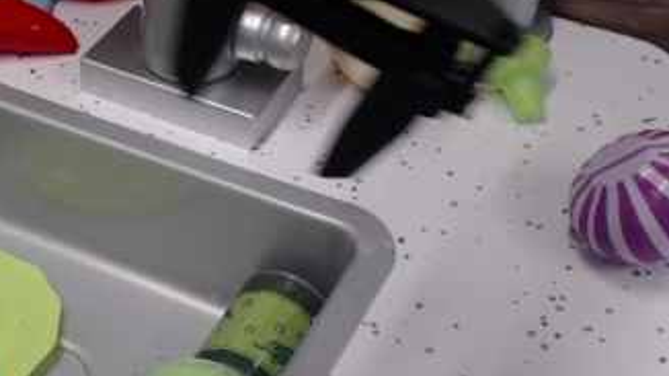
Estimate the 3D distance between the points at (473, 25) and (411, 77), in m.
0.021
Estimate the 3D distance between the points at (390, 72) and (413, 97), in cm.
1.0
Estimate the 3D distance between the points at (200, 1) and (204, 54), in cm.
1.8
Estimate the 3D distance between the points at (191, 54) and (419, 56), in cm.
6.6
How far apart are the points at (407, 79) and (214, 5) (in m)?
0.057
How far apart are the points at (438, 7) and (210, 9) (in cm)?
6.3
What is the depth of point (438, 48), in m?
0.339
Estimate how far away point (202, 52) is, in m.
0.361
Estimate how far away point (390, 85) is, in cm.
34.3
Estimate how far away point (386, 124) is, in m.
0.352
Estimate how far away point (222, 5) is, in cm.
34.6
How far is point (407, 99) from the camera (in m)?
0.344
